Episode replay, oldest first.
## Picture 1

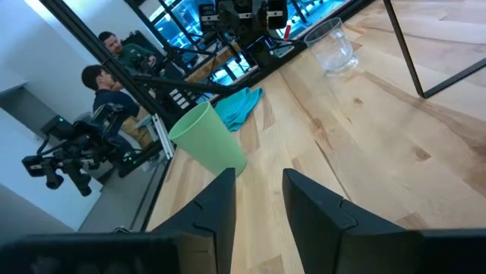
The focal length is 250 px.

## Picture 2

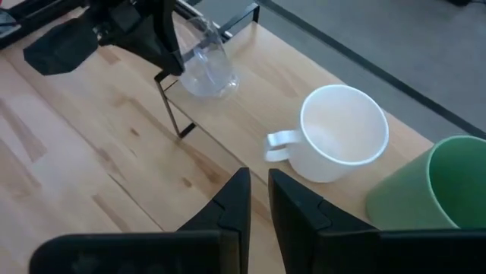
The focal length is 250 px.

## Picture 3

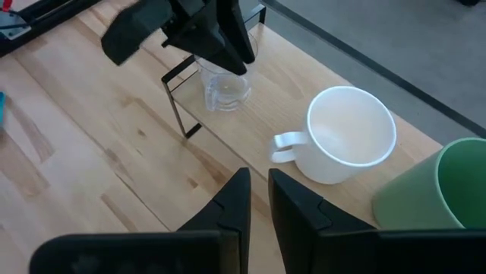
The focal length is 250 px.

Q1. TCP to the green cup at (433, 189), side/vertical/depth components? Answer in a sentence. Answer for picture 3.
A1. The move that takes the tool tip to the green cup at (433, 189), in its own frame, is 13 cm to the right, 4 cm down and 6 cm forward.

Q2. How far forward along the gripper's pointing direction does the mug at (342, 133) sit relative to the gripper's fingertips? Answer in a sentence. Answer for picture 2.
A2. Moving straight along its axis, the tool tip reaches the level of the mug at (342, 133) after 16 cm.

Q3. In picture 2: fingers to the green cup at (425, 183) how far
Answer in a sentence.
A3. The gap from the gripper tips to the green cup at (425, 183) is around 15 cm.

